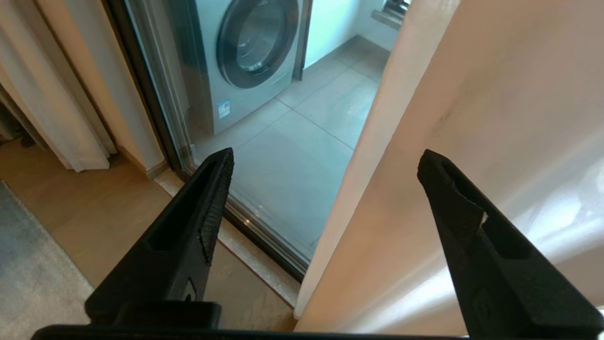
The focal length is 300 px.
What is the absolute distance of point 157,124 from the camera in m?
1.13

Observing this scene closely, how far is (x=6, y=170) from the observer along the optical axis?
1.25m

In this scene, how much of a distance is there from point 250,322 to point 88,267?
60.6 centimetres

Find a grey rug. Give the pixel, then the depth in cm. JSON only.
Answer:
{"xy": [32, 274], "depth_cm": 102.1}

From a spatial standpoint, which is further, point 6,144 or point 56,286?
point 6,144

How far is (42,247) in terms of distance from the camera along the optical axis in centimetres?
107.4

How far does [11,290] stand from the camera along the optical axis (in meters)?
0.99

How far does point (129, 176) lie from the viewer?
4.267ft

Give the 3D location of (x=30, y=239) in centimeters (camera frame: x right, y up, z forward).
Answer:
(-99.7, -24.3, 108.9)

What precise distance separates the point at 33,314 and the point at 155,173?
1.989 ft

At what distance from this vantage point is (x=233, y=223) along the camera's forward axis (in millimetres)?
1227

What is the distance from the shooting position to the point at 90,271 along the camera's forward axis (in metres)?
1.05

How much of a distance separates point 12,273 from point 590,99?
1.48 m

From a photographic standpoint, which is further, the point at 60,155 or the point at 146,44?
the point at 60,155

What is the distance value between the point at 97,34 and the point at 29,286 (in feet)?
2.79

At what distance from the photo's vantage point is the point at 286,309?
106.5cm

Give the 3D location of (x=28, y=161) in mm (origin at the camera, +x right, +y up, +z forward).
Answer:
(-1188, 47, 1288)
